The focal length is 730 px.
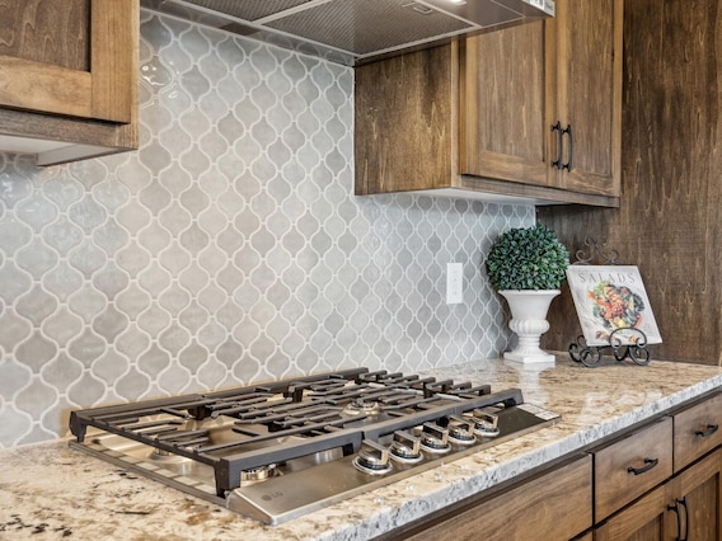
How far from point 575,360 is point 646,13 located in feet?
3.96

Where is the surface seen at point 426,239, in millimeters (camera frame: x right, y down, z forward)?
(200, -95, 2226)

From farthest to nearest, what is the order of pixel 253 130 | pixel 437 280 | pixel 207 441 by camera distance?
pixel 437 280, pixel 253 130, pixel 207 441

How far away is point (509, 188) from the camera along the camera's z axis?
202 cm

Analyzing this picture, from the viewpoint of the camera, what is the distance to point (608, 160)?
7.87 feet

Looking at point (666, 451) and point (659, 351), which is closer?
point (666, 451)

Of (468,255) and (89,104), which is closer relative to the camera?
(89,104)

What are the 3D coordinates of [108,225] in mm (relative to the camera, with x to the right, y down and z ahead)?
(-503, -90, 1435)

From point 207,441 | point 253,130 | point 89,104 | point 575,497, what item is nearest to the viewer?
point 89,104

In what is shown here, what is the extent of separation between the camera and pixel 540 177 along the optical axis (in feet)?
6.77

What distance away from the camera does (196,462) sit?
3.94 ft

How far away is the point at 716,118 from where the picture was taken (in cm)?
237

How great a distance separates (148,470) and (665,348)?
6.25ft

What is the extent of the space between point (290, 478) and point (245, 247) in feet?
2.52

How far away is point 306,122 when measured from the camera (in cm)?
185

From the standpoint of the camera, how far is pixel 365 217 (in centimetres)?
202

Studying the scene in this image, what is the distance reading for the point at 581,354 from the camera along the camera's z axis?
2323mm

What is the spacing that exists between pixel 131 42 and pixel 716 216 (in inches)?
78.8

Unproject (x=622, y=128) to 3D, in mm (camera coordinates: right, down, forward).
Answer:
(910, -494, 2551)

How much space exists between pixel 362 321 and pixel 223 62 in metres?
0.79

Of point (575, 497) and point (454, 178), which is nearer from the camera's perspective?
point (575, 497)

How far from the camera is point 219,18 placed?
1.54m

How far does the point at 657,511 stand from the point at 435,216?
3.34ft
